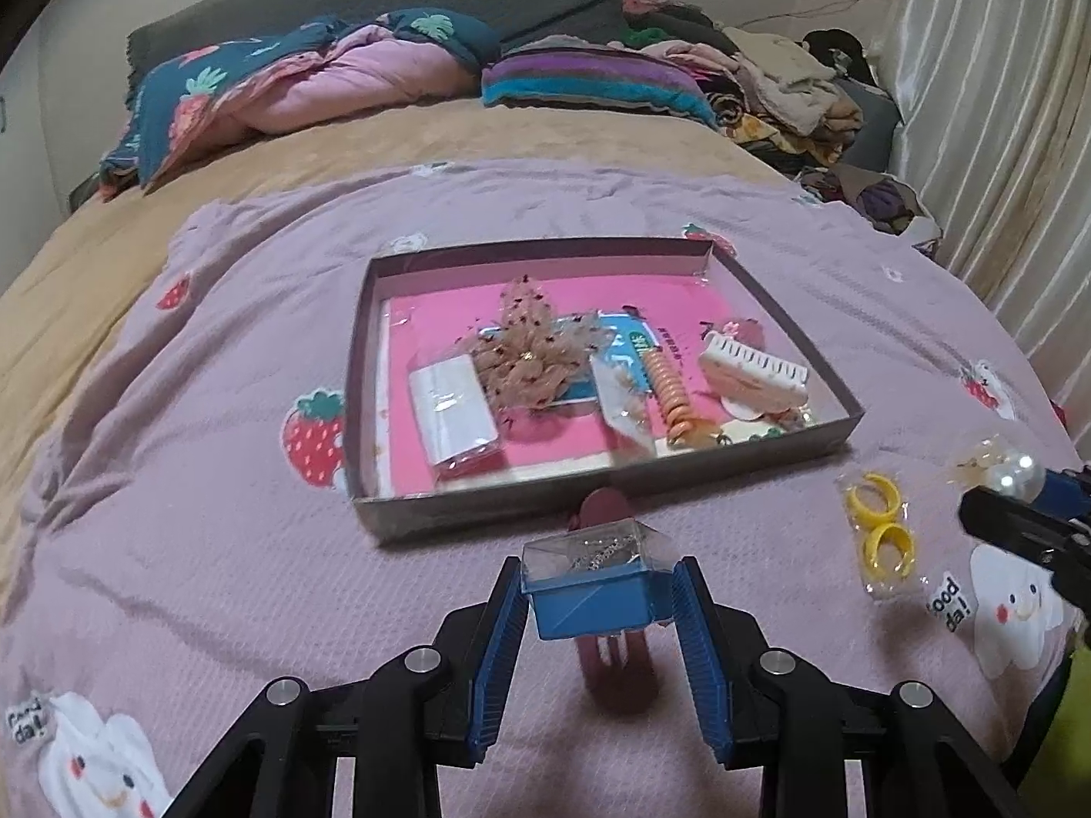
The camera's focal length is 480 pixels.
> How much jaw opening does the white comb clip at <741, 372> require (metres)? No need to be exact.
0.04 m
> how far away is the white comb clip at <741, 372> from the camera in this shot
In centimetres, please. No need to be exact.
29 cm
